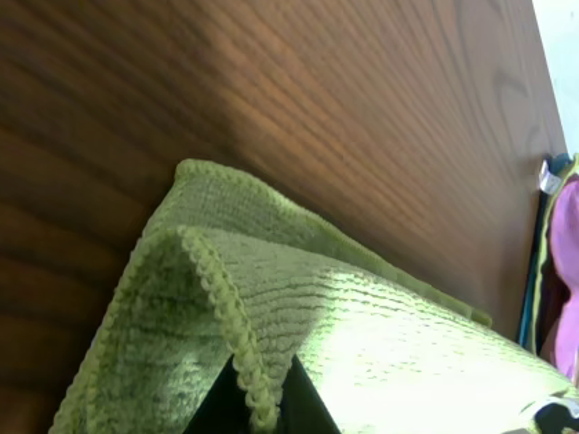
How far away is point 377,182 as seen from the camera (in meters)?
0.206

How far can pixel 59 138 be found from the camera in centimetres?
9.0

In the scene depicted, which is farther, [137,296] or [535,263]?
[535,263]

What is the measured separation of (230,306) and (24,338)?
4.8 centimetres

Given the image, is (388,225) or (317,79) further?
(388,225)

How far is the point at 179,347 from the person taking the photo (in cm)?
10.4

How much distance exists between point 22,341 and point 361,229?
0.142 metres

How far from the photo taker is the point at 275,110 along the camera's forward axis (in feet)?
0.470

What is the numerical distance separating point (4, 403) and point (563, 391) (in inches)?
12.47

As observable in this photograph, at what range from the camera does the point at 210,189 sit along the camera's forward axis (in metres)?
0.118

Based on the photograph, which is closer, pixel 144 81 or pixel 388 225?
pixel 144 81

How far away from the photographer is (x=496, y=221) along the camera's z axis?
0.392 meters

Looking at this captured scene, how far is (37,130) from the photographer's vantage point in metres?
0.086

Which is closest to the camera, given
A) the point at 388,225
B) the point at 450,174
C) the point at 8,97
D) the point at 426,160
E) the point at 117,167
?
the point at 8,97

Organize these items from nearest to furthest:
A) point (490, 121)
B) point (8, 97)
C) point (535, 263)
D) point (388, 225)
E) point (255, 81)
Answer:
point (8, 97)
point (255, 81)
point (388, 225)
point (490, 121)
point (535, 263)

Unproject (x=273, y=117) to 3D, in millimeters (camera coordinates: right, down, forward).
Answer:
(-5, -32, 143)

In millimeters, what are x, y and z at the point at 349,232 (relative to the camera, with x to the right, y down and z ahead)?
(25, 6, 192)

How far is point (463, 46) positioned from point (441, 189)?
87mm

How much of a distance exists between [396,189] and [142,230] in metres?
0.145

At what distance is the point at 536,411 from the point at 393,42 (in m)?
0.240

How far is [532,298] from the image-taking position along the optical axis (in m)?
0.526

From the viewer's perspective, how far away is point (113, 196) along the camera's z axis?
101 mm

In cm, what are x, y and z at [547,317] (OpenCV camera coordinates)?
(29.7, 11.6, 53.5)
